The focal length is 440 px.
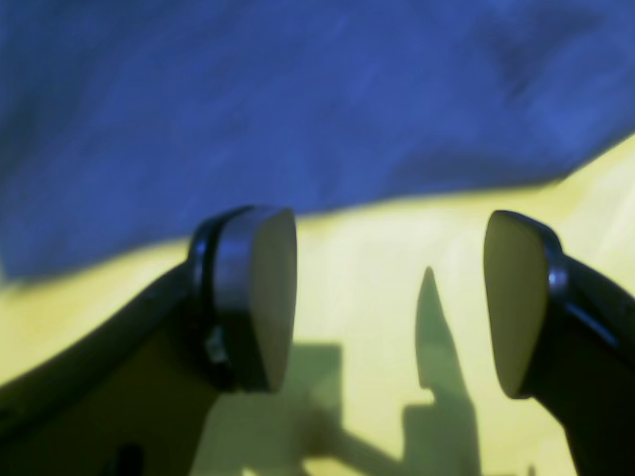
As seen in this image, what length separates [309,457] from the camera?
0.168m

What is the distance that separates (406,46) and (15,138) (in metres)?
0.138

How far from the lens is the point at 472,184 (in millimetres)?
178

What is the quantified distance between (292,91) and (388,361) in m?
0.110

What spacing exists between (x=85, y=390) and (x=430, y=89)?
159 millimetres

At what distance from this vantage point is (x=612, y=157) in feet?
0.616

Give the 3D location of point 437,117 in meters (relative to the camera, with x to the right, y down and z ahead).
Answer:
(0.049, -0.049, 0.176)

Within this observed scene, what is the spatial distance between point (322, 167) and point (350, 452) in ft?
0.366

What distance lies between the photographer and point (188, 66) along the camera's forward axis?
16.4 centimetres

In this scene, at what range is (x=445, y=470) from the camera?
0.176 metres

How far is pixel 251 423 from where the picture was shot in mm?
165

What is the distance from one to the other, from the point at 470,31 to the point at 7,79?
165 mm

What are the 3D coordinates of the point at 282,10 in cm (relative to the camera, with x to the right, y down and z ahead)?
(-1.2, -8.3, 16.8)

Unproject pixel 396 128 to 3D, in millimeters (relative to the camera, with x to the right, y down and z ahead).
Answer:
(32, -43, 174)

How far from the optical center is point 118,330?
75 millimetres

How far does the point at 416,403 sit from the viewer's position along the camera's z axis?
0.572 ft

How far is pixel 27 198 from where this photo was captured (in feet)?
0.514

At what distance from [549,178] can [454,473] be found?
134mm
